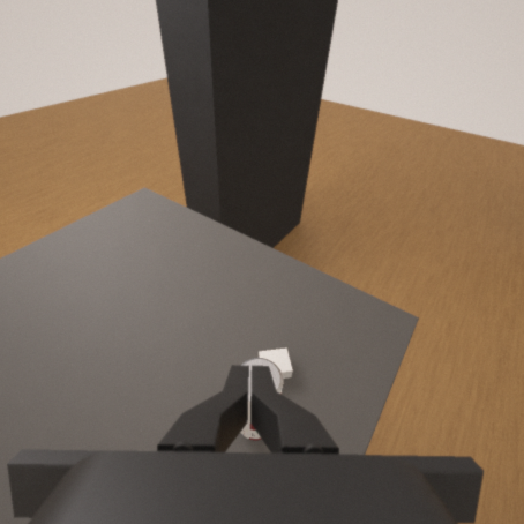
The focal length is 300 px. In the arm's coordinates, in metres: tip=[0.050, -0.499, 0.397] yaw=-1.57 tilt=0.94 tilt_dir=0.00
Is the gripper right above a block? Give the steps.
Block: at (279, 360)
Going straight down, the gripper lands at: (244, 495)
Offset right in the picture ≈ 0.048 m
Offset up in the picture ≈ 0.169 m
Picture right, in the arm's axes = (cos(yaw), sin(yaw)) = (cos(-1.57), sin(-1.57)) = (0.001, -1.000)
Picture up, in the arm's axes = (-sin(yaw), cos(yaw)) = (1.000, 0.001)
Move = offset right × picture right + offset up × picture up = 0.048 × (0.001, -1.000) + 0.169 × (1.000, 0.001) = (0.169, -0.048) m
Target = tip + move = (0.050, -0.499) + (0.169, -0.048) = (0.219, -0.547) m
Distance to move = √(0.169² + (-0.048)²) = 0.176 m
Lined up (within 0.02 m)? 0.176 ≥ 0.02, so no
